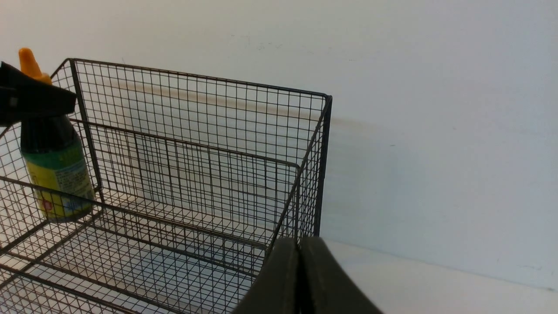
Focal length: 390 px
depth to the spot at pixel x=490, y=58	412 mm.
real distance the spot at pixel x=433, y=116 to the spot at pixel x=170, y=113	360 mm.
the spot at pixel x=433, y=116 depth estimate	457 mm.
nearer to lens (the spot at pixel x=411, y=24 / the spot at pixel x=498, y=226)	The spot at pixel x=411, y=24.
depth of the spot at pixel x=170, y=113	577 mm.
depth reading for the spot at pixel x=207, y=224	609 mm.
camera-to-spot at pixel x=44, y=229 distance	596 mm.
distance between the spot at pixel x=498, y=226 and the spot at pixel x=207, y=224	403 mm.
